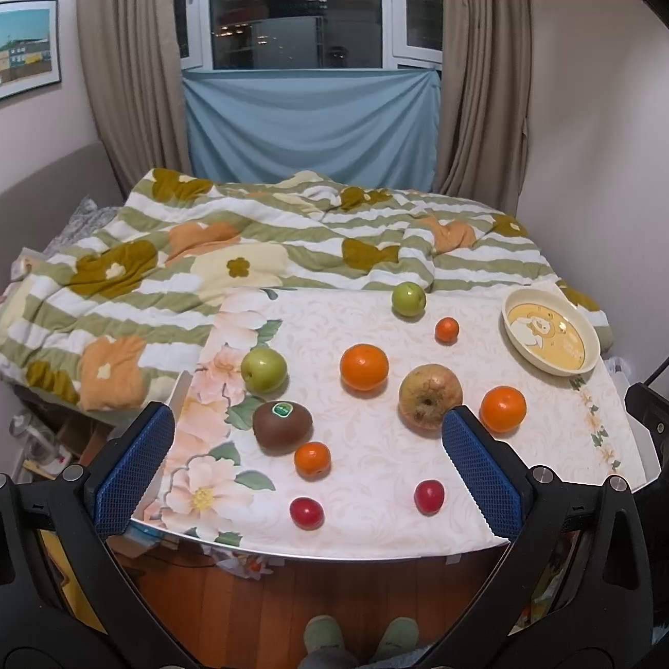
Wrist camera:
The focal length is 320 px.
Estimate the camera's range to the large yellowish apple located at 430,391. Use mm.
Somewhere near 303mm.

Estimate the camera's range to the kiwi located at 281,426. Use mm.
Somewhere near 307mm.

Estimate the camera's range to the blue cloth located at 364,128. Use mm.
Somewhere near 1395mm.

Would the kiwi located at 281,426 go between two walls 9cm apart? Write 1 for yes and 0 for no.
1

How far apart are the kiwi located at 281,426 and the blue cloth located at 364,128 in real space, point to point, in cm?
~154.9cm

